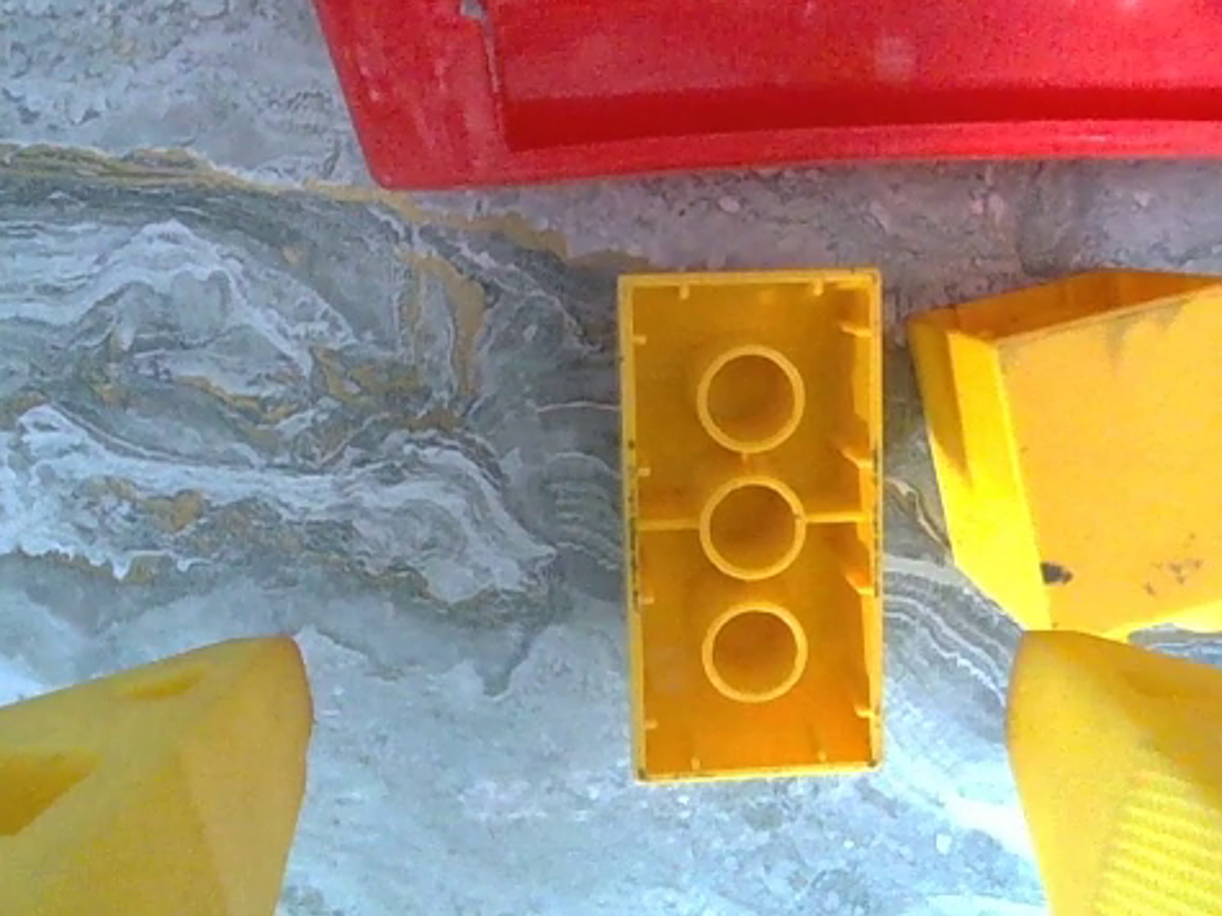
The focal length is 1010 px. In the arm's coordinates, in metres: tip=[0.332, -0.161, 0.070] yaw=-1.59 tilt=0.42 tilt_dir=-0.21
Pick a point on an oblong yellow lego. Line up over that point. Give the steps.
Oblong yellow lego: pixel (747, 521)
Going straight down, the gripper lands at: (633, 591)
Gap right in the picture ≈ 0.014 m
Gap up in the picture ≈ 0.007 m
Picture right, in the arm's axes = (cos(yaw), sin(yaw)) = (cos(-1.59), sin(-1.59)) = (-0.019, -1.000)
Picture up, in the arm's axes = (-sin(yaw), cos(yaw)) = (1.000, -0.019)
Move = gap right × picture right + gap up × picture up = 0.014 × (-0.019, -1.000) + 0.007 × (1.000, -0.019) = (0.007, -0.014) m
New position = tip + move = (0.332, -0.161) + (0.007, -0.014) = (0.339, -0.175) m
Distance to move = √(0.007² + (-0.014)²) = 0.016 m
Lined up before the move (within 0.02 m)? 0.016 < 0.02, so yes
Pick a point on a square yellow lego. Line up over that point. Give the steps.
Square yellow lego: pixel (1102, 448)
Going straight down, the gripper lands at: (633, 591)
Gap right in the picture ≈ 0.054 m
Gap up in the picture ≈ 0.018 m
Picture right, in the arm's axes = (cos(yaw), sin(yaw)) = (cos(-1.59), sin(-1.59)) = (-0.019, -1.000)
Picture up, in the arm's axes = (-sin(yaw), cos(yaw)) = (1.000, -0.019)
Move = gap right × picture right + gap up × picture up = 0.054 × (-0.019, -1.000) + 0.018 × (1.000, -0.019) = (0.017, -0.054) m
New position = tip + move = (0.332, -0.161) + (0.017, -0.054) = (0.349, -0.215) m
Distance to move = √(0.017² + (-0.054)²) = 0.057 m
Lined up before the move (within 0.02 m)? 0.057 ≥ 0.02, so no
